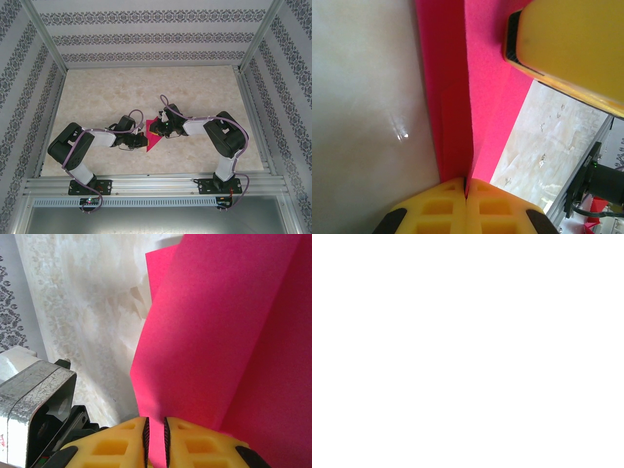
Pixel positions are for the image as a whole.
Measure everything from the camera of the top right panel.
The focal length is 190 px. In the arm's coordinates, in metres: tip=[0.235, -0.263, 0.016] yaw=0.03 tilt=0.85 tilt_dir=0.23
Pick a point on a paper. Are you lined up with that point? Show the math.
Paper: at (488, 97)
Spot straight below the gripper: (460, 185)
Offset right in the image ≈ 0.010 m
Offset up in the image ≈ 0.045 m
Image right, in the arm's axes = (cos(yaw), sin(yaw)) = (cos(0.03), sin(0.03)) = (1.000, 0.030)
Image up, in the arm's axes = (-sin(yaw), cos(yaw)) = (-0.030, 1.000)
Move = offset right × image right + offset up × image up = 0.010 × (1.000, 0.030) + 0.045 × (-0.030, 1.000) = (0.009, 0.045) m
Target = tip + move = (0.235, -0.263) + (0.009, 0.045) = (0.244, -0.218) m
Distance to move = √(0.009² + 0.045²) = 0.046 m
Lined up (within 0.02 m)? 0.046 ≥ 0.02, so no
